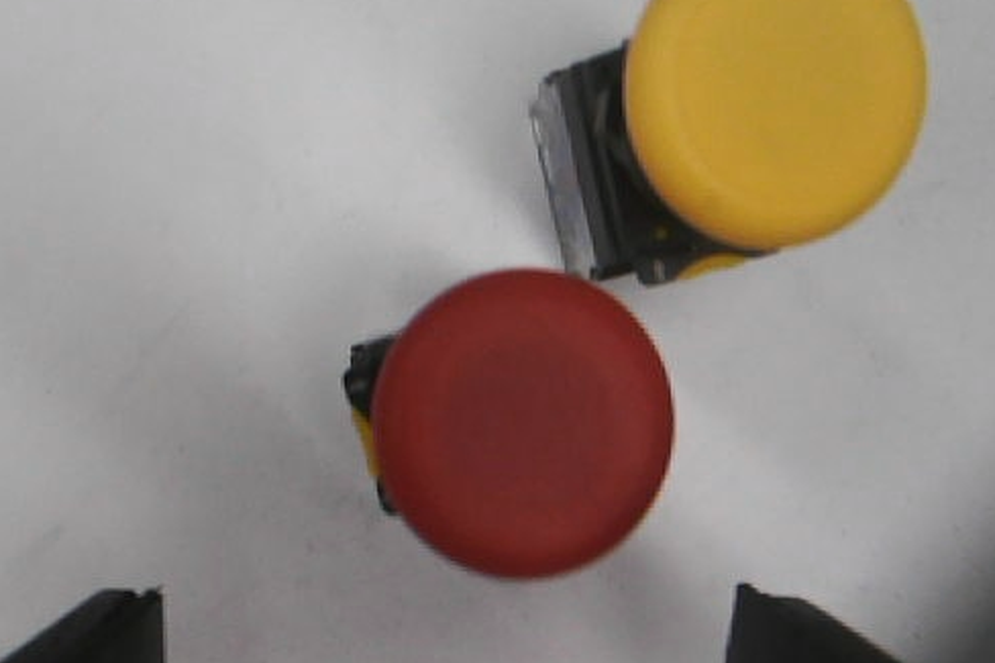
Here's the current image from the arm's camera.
i need the depth for the red button at (520, 398)
[cm] Roughly is fine. Digits only.
12
i need the depth for the yellow button at (773, 107)
[cm] Roughly is fine. Digits only.
12
I need the width of the red button at (520, 398). [cm] Roughly is fine. Digits only.
4
Please give distance of the red button at (520, 398) from the yellow button at (773, 107). [cm] Roughly is fine. Digits only.
5
